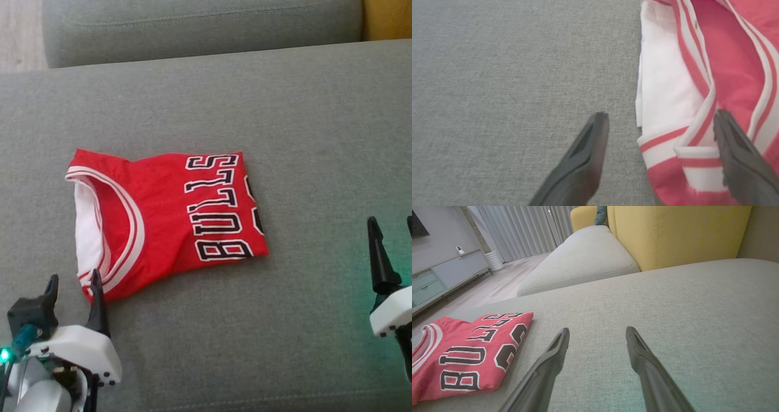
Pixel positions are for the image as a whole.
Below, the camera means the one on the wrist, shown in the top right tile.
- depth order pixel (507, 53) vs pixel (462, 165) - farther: Pixel (507, 53)
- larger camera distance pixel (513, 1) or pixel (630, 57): Pixel (513, 1)
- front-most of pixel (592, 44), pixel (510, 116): Pixel (510, 116)
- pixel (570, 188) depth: 7.6 cm
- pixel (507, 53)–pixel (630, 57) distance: 8.9 cm
